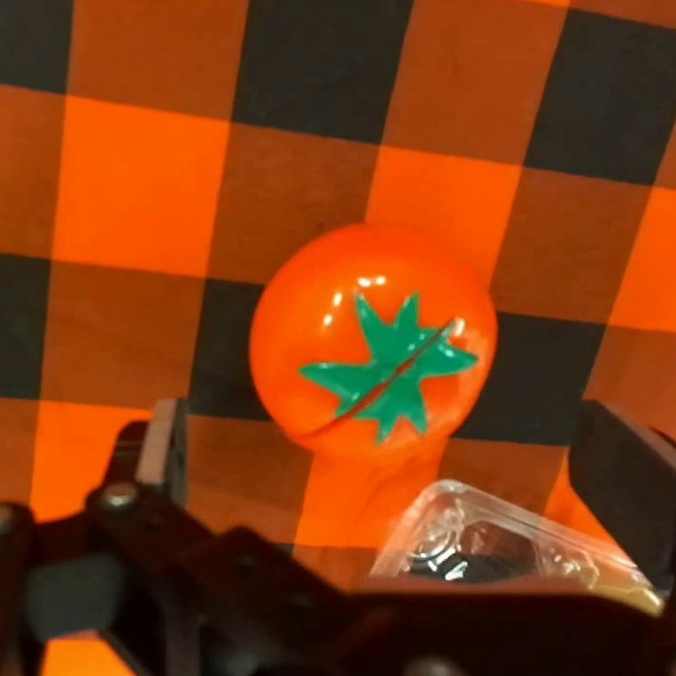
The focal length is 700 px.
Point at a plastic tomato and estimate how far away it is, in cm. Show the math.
Position in the image: (300, 325)
Opposite edges: (253, 324), (490, 363)
Apparent size = √((490 − 253)² + (363 − 324)²) = 240 px
True size ≈ 5.6 cm
Distance from the camera = focal length × true size ÷ apparent size = 700 × 5.6 ÷ 240 = 16.3 cm
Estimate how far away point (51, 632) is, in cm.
11.3
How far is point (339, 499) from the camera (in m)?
0.214
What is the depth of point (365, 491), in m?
0.214
